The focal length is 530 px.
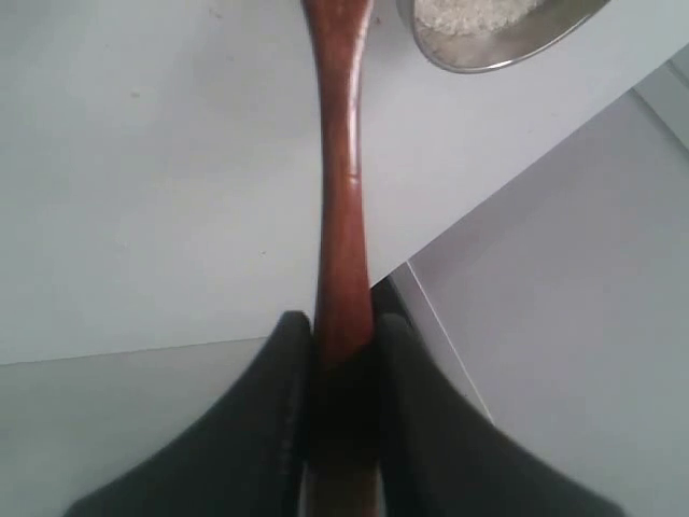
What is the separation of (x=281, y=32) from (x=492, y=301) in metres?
0.765

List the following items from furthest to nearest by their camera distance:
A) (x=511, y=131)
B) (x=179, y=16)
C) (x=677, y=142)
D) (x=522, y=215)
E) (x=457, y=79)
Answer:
(x=522, y=215), (x=677, y=142), (x=511, y=131), (x=457, y=79), (x=179, y=16)

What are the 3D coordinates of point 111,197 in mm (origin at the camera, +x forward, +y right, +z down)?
(325, -141, -22)

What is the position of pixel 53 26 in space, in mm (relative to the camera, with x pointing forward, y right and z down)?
(229, -124, -89)

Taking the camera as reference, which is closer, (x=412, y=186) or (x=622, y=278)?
(x=412, y=186)

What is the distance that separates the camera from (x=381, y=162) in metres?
0.431

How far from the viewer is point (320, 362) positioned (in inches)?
4.15

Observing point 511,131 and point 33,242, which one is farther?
point 511,131

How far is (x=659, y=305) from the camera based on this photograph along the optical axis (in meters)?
0.764

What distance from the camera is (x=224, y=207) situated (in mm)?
383

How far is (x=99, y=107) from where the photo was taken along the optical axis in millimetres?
272

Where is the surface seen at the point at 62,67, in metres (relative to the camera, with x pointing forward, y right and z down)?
(0.246, -0.128, -0.076)

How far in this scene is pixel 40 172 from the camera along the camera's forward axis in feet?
0.943

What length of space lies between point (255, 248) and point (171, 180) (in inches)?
4.90

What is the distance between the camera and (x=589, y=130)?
2.730 ft

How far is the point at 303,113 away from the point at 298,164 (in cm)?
4.8

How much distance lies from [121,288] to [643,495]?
0.782 m

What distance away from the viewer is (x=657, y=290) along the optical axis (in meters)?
0.766

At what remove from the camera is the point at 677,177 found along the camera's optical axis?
73.6 centimetres

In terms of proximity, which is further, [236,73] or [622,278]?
[622,278]

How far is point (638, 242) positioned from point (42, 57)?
78.5cm

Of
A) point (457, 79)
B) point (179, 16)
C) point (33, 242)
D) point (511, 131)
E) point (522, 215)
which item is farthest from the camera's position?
point (522, 215)

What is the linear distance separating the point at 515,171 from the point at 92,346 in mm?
439
